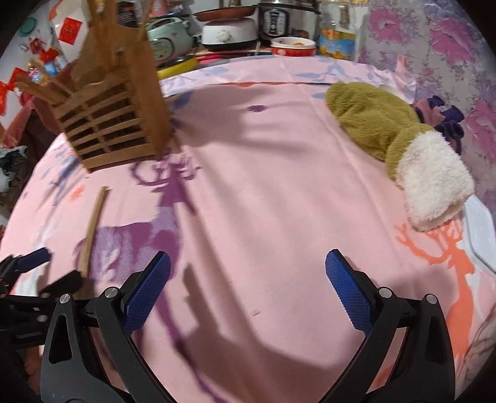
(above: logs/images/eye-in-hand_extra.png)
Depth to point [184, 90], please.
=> Roughly 310 mm
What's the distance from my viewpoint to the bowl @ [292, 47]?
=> Roughly 348 mm
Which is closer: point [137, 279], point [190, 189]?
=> Point [137, 279]
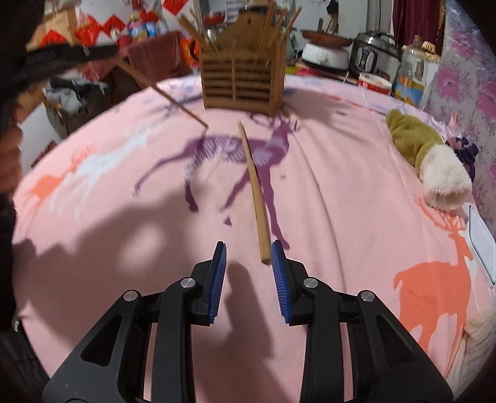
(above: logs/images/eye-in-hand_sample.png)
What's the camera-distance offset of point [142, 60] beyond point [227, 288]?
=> Roughly 1065 mm
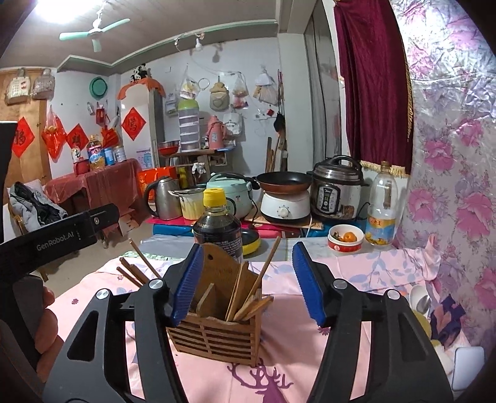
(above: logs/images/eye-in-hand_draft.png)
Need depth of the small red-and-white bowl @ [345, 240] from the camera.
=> Roughly 538 mm
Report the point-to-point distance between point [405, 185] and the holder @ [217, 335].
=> Roughly 648 mm
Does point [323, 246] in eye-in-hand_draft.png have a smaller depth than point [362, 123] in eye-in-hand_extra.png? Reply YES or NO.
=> NO
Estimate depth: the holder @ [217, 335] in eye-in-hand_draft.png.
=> Roughly 209 mm
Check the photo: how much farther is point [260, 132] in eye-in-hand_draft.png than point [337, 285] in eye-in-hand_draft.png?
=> Roughly 2143 mm
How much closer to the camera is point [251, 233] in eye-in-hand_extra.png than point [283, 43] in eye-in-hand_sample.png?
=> 99 mm
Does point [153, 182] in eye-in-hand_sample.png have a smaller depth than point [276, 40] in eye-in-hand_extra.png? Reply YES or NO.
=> YES
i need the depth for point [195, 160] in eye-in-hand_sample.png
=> Roughly 219 mm
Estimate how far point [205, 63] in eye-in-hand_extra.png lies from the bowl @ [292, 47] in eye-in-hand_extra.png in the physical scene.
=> Roughly 297 mm
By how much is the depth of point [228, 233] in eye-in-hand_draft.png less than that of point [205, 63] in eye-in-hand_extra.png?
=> 234 mm
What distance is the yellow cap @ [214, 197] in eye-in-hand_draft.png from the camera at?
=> Roughly 270 mm
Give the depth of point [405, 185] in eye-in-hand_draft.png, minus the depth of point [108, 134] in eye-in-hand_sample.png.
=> 158 mm
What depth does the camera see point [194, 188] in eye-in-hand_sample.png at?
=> Roughly 186 mm
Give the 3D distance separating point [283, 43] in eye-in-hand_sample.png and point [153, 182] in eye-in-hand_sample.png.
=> Roughly 289 mm
